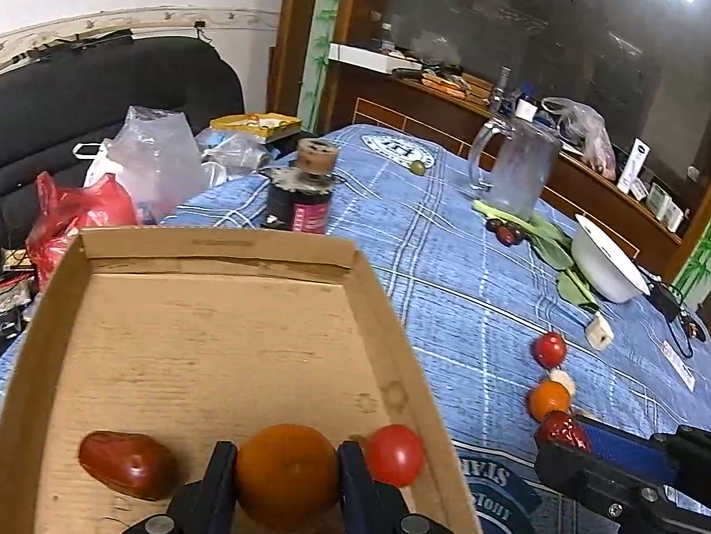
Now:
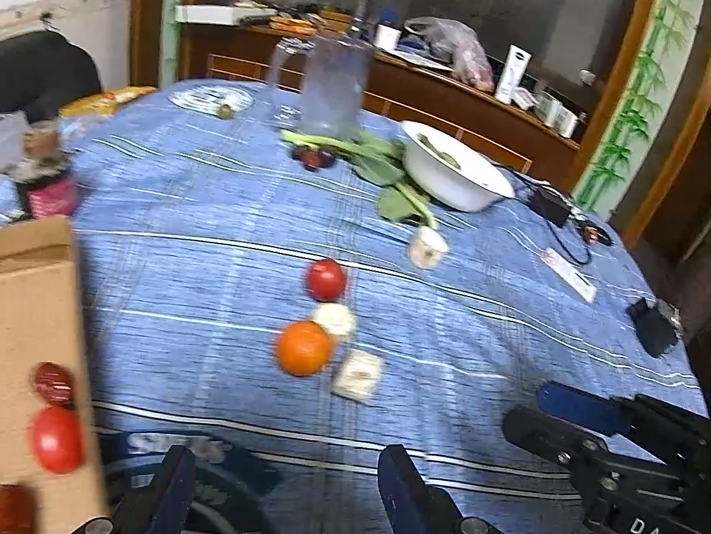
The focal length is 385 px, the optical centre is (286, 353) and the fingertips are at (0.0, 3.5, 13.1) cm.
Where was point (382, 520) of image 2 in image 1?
out of view
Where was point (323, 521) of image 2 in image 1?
out of view
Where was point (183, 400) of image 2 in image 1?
[473, 433]
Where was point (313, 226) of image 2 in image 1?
[525, 299]
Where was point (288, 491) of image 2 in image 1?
[543, 511]
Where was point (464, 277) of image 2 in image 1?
[618, 360]
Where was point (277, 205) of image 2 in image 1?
[495, 274]
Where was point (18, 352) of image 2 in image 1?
[312, 362]
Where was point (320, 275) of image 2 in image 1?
[552, 346]
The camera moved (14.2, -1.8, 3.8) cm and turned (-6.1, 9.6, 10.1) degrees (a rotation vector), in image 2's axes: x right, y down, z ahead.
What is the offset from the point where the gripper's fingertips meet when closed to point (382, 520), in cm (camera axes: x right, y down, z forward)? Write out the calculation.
In image 1: out of view, so can't triangulate
Estimated depth ≈ 18.1 cm
Right of the camera ≈ 4.9 cm
Down from the camera ≈ 8.6 cm
Offset = (right, down, depth) - fingertips = (4.9, 8.6, 18.1) - (0.0, 3.5, 13.1) = (4.9, 5.1, 5.0) cm
Between the fingers? no
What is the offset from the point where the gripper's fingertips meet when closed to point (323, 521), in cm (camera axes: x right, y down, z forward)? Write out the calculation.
In image 1: out of view, so can't triangulate
Estimated depth ≈ 17.7 cm
Right of the camera ≈ 1.8 cm
Down from the camera ≈ 8.3 cm
Offset = (right, down, depth) - fingertips = (1.8, 8.3, 17.7) - (0.0, 3.5, 13.1) = (1.8, 4.8, 4.6) cm
Between the fingers? no
